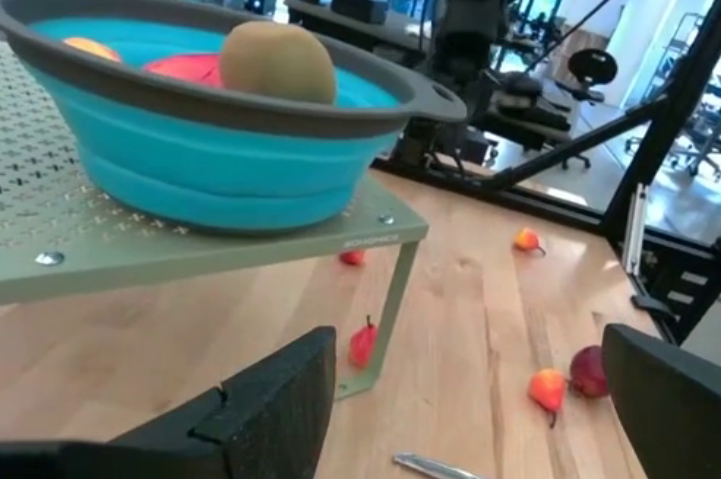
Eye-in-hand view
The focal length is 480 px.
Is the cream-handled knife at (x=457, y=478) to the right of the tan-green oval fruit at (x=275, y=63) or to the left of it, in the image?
right
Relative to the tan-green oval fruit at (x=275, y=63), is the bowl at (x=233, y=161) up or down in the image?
down
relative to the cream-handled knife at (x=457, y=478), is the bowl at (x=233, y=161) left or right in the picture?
left
